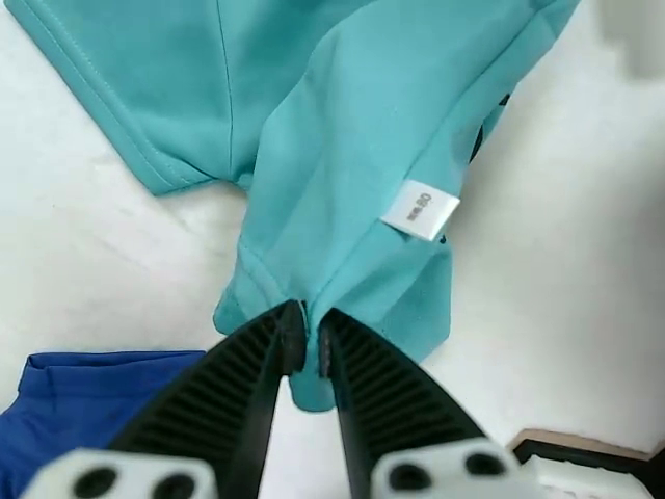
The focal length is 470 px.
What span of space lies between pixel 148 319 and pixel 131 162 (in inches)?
3.29

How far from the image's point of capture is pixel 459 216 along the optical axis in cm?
21.6

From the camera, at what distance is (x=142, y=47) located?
216mm

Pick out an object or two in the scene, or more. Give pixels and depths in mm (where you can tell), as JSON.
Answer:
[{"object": "teal shirt", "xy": [343, 136]}, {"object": "blue shirt", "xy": [95, 417], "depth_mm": 256}]

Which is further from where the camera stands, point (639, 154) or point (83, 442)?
point (83, 442)

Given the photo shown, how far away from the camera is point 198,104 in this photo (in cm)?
21.5

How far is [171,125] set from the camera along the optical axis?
215 mm

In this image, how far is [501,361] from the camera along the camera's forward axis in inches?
8.94

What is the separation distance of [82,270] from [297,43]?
0.160 meters

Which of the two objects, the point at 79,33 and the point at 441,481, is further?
the point at 79,33

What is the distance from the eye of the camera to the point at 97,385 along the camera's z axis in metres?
0.254

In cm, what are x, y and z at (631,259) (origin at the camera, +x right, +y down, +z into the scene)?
(13.3, 0.4, 20.9)

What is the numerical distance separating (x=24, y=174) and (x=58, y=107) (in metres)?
0.040

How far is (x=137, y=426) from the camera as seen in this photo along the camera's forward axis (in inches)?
3.34

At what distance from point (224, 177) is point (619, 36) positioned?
0.578 feet

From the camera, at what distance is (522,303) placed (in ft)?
0.722

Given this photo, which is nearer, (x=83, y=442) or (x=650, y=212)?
(x=650, y=212)

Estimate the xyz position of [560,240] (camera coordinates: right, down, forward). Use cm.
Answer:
(10.3, -0.4, 21.2)
